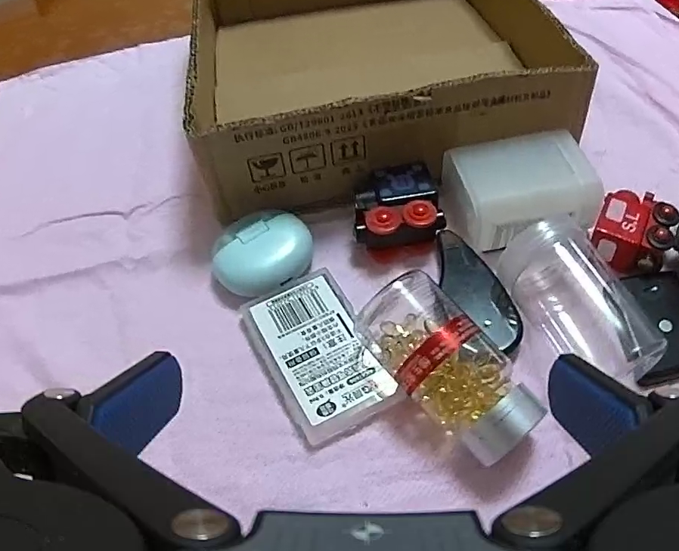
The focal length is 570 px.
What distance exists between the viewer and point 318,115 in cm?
29.4

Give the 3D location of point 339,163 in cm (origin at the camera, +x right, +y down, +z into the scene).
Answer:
(0.0, -6.6, 32.7)

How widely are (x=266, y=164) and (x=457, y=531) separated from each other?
27.7cm

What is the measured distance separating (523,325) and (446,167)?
107 millimetres

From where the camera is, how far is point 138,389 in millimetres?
120

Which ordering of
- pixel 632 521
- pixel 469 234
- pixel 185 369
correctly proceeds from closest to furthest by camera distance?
pixel 632 521 → pixel 185 369 → pixel 469 234

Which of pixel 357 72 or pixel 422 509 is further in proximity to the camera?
pixel 357 72

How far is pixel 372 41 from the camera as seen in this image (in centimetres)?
44.8

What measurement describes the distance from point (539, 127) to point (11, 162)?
408mm

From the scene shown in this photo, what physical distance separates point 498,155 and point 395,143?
0.06 meters

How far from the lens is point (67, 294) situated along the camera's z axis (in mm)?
325

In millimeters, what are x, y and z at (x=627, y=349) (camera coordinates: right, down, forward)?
(139, 39, 248)

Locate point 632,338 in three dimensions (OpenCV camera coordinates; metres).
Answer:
(0.142, 0.033, 0.247)

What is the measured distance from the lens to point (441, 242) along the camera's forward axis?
323 mm

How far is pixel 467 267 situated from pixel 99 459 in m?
0.26

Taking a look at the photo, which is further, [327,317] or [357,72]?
[357,72]

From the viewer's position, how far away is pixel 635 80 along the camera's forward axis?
0.42m

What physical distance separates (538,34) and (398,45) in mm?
122

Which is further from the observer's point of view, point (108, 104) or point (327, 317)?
point (108, 104)

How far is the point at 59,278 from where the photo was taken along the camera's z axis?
13.10 inches

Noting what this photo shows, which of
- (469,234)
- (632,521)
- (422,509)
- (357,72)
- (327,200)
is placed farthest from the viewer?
(357,72)

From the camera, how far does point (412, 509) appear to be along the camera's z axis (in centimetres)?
24.4

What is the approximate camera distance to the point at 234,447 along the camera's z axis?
10.55 inches
